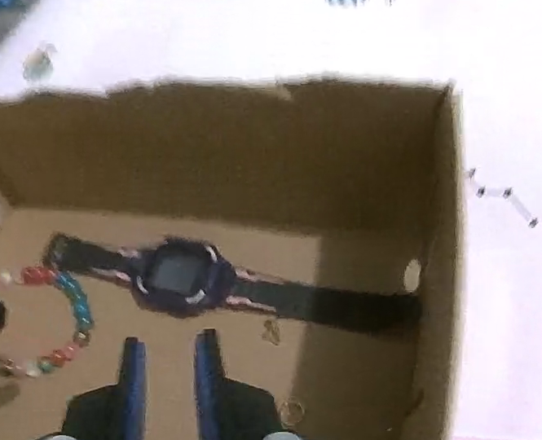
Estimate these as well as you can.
[request] The beads at (80,316) — depth in centimeters?
[reply] 28.1 centimeters
[request] the depth at point (168,226) in centimeters?
[reply] 30.8 centimeters
[request] What is the distance between the watch at (183,275) and the beads at (80,316), measured point to point in centimeters?
[reply] 7.1 centimeters
[request] Relative to the camera, is point (94,96) farther off than the watch at (183,275)? Reply YES or NO.
[reply] NO
[request] What's the z-distance of point (120,40) from the camera in centimeters?
[reply] 43.3 centimeters
[request] Measure the straight-line distance from point (120,40) to point (354,240). (in centimeters)
[reply] 29.8 centimeters
[request] Say the depth of point (200,299). (in centimeters)
[reply] 26.6 centimeters
[request] How far is point (162,312) to point (94,96) in centimeters?
[reply] 12.6 centimeters
